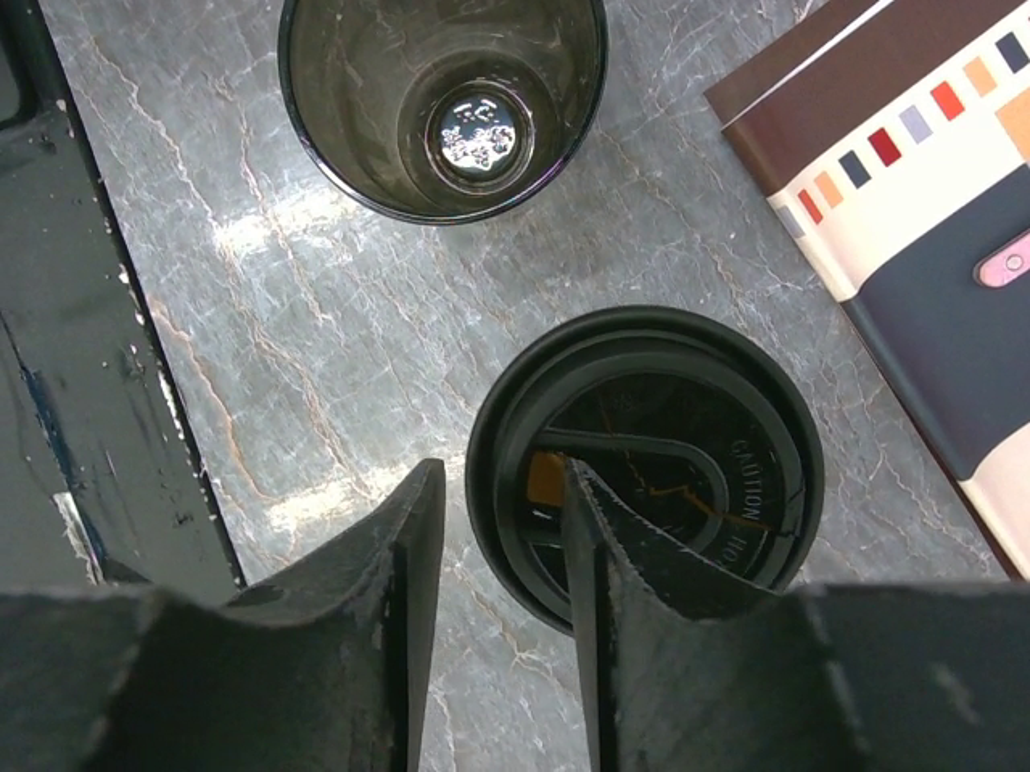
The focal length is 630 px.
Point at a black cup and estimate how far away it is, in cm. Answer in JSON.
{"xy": [441, 111], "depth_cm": 25.7}
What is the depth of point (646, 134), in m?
0.255
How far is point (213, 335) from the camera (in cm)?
27.9
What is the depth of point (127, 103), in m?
0.266
